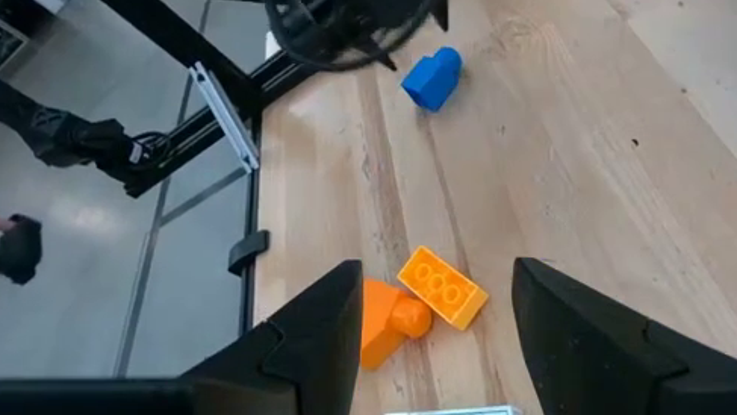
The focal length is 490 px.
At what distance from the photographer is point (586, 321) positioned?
7.1 cm

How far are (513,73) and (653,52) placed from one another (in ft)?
0.377

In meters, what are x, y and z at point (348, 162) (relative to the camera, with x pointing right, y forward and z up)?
(-0.020, 0.518, 0.048)

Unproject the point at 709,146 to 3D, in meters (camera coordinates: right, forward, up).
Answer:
(0.221, 0.304, 0.040)

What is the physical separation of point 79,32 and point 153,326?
4.594 metres

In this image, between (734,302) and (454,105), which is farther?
(454,105)

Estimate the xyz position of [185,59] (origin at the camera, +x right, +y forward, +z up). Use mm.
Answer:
(-228, 611, 184)

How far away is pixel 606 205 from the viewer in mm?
327

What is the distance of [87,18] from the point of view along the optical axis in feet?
17.640

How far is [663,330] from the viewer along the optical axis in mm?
68

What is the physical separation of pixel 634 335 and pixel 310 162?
0.509 metres

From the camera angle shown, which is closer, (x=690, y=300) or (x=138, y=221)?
(x=690, y=300)

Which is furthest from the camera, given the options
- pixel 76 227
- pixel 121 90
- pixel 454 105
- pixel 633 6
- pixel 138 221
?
pixel 121 90

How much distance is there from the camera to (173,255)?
226.9 cm

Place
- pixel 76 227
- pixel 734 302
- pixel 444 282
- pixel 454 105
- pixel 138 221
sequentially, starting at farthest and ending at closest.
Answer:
pixel 76 227 → pixel 138 221 → pixel 454 105 → pixel 444 282 → pixel 734 302

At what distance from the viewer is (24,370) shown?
8.542 feet

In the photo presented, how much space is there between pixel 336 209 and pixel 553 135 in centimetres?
22.0

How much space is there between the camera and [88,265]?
276.2 centimetres

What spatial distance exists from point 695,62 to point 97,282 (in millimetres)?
2839

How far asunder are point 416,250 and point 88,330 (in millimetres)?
2526

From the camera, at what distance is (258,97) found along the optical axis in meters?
0.676

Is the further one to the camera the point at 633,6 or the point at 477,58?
the point at 477,58

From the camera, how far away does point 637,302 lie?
28.8 cm
